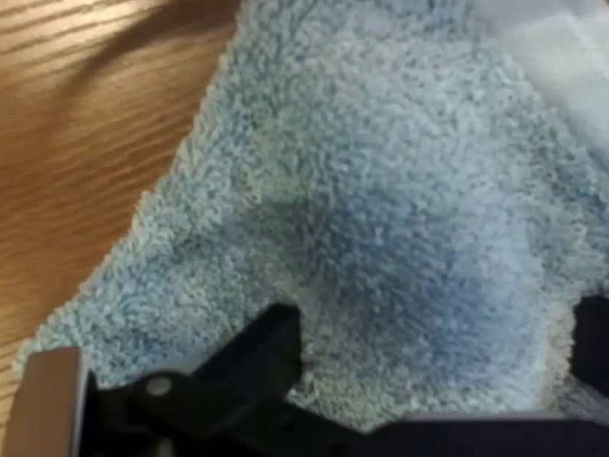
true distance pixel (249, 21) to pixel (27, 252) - 3.8 inches
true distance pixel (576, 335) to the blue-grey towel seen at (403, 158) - 2.8 inches
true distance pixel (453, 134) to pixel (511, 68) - 0.9 inches
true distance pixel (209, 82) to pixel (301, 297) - 2.6 inches
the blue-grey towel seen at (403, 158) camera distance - 5.7 inches
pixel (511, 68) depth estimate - 5.6 inches
